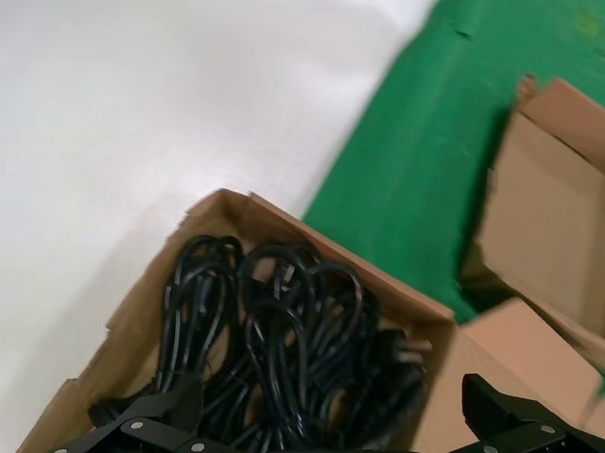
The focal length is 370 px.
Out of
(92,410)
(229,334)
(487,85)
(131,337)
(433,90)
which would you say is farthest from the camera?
(487,85)

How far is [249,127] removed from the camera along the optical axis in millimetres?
342

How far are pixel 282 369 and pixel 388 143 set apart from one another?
23.6 cm

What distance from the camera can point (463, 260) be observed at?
0.34m

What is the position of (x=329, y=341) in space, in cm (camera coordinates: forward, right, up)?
(26.7, 1.8, -8.1)

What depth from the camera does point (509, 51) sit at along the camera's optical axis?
468 millimetres

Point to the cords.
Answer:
[285,321]

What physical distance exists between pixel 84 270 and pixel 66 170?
0.08 metres

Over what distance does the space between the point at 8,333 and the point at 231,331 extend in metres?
0.15

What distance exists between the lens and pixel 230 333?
271 mm

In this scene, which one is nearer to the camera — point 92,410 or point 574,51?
point 92,410

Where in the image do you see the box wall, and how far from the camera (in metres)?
(131, 321), 0.236 metres

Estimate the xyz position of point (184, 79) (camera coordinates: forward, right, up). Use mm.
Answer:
(337, -110, 137)

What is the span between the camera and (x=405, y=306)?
0.958ft

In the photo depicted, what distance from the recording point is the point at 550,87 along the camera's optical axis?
398 mm

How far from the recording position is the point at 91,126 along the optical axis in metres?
0.30

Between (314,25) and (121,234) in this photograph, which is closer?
(121,234)

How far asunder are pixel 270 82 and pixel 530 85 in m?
0.28

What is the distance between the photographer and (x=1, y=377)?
0.24 m
